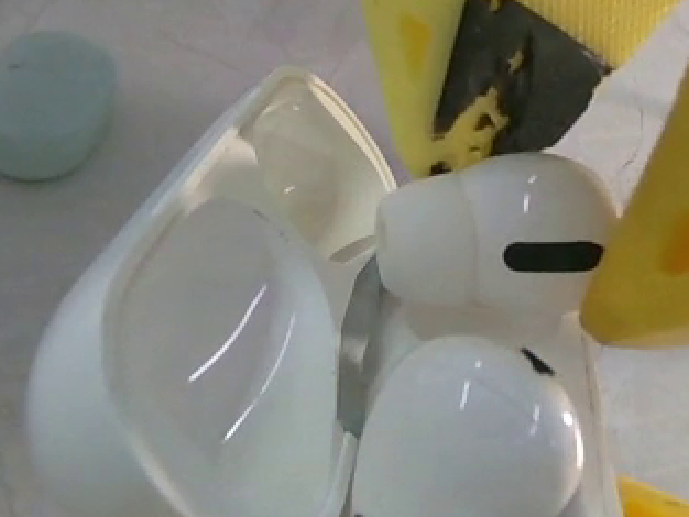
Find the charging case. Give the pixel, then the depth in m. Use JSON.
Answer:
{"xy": [197, 377], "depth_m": 0.058}

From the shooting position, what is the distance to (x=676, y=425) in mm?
304

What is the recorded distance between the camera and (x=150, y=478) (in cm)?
4.9

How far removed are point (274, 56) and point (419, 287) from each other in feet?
1.08

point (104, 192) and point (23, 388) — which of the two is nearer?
point (23, 388)

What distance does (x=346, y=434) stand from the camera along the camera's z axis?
6.4 centimetres

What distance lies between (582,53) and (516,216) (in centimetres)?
2.3

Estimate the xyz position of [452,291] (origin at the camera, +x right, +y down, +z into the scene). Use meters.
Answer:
(0.009, 0.003, 0.075)

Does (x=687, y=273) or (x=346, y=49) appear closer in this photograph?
(x=687, y=273)

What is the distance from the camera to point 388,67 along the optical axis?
0.08 metres

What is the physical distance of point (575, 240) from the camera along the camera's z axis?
0.238ft

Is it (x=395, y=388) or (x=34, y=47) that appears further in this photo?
(x=34, y=47)

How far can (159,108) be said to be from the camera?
0.35m

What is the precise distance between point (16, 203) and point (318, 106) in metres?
0.24

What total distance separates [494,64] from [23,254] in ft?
0.80

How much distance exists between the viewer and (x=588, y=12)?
3.22 inches

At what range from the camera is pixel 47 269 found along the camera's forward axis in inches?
11.46

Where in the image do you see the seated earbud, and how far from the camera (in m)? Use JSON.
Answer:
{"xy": [461, 465], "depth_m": 0.054}

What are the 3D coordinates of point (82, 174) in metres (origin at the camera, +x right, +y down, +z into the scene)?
(-0.092, -0.030, 0.319)
